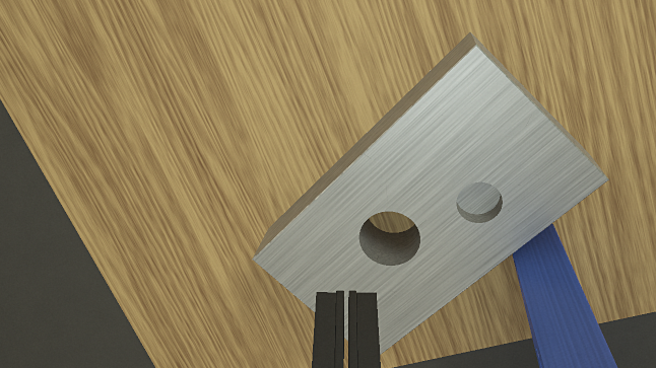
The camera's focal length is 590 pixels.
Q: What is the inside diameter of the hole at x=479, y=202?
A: 20 millimeters
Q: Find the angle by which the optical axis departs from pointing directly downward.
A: 24 degrees
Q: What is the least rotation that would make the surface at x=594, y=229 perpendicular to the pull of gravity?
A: 0 degrees
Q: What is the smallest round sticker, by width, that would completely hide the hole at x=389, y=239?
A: 29 millimeters
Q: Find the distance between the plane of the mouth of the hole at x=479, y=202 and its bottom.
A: 9 millimeters
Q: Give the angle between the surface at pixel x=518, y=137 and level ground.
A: 0 degrees
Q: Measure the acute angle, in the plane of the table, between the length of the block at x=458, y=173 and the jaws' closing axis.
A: 47 degrees
